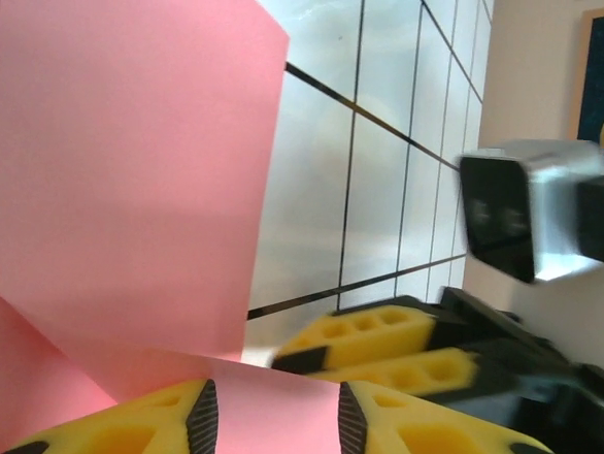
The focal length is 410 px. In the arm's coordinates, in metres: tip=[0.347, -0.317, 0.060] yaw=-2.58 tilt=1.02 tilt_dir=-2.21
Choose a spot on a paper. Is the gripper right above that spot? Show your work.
Paper: at (126, 116)
Spot straight below the gripper: (231, 383)
Error right in the picture ≈ -0.003 m
Error up in the picture ≈ 0.067 m
Picture right, in the arm's axes = (cos(yaw), sin(yaw)) = (cos(-2.58), sin(-2.58)) = (-0.846, -0.533)
Picture up, in the arm's axes = (-sin(yaw), cos(yaw)) = (0.533, -0.846)
Move = error right × picture right + error up × picture up = -0.003 × (-0.846, -0.533) + 0.067 × (0.533, -0.846) = (0.038, -0.055) m
Goal = tip + move = (0.347, -0.317) + (0.038, -0.055) = (0.385, -0.372) m
Distance to move = √(0.038² + (-0.055)²) = 0.067 m
Lined up (within 0.02 m)? 0.067 ≥ 0.02, so no
